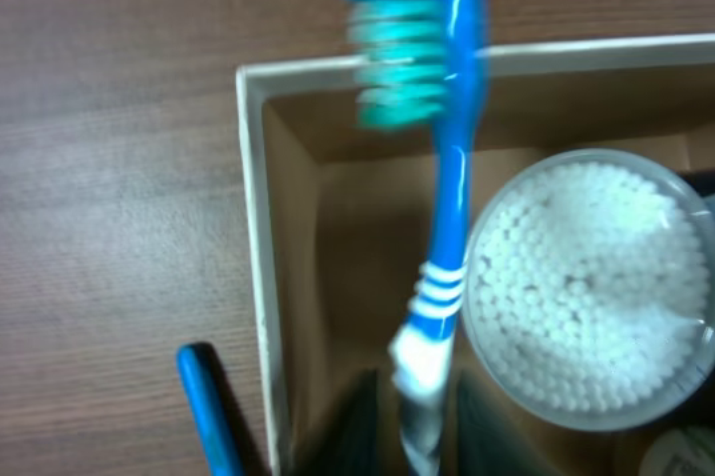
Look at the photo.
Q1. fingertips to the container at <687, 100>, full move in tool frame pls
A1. Right by 9.8 centimeters / up by 4.8 centimeters / forward by 9.1 centimeters.

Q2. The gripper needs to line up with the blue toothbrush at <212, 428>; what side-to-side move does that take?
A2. Left by 8.9 centimeters.

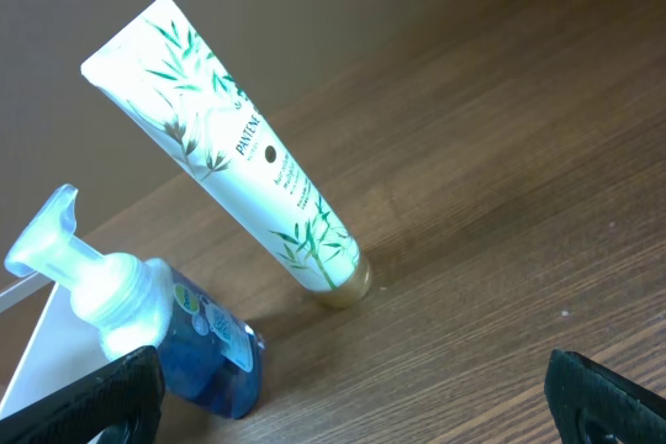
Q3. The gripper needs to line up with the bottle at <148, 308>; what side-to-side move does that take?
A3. Left by 12.2 centimeters.

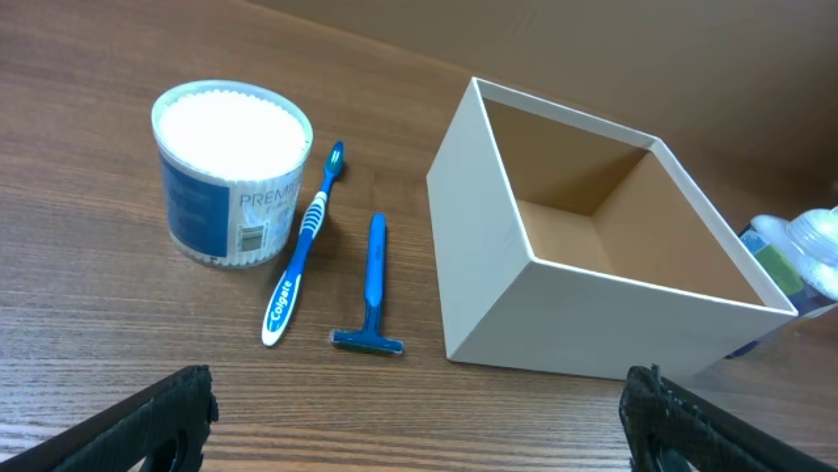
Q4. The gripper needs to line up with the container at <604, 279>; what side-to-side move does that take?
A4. Right by 9.7 centimeters.

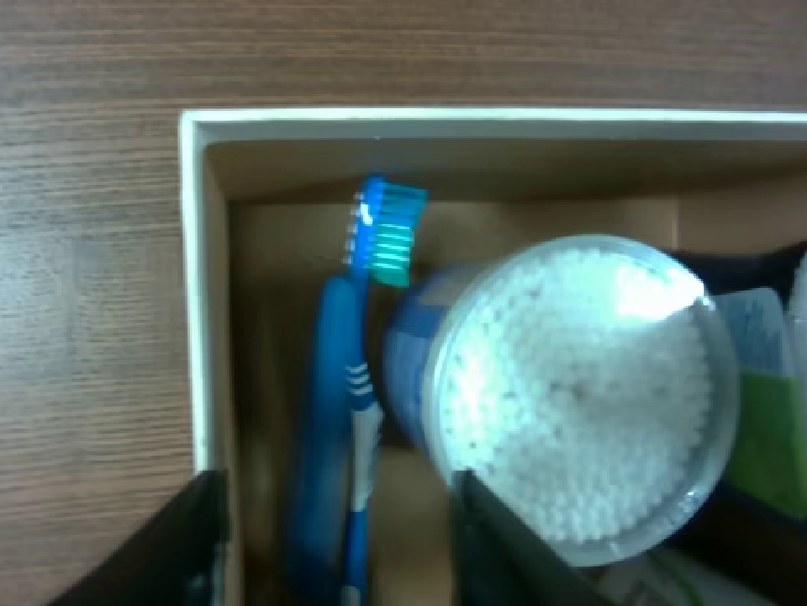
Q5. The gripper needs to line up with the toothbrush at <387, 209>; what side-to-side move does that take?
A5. Right by 1.3 centimeters.

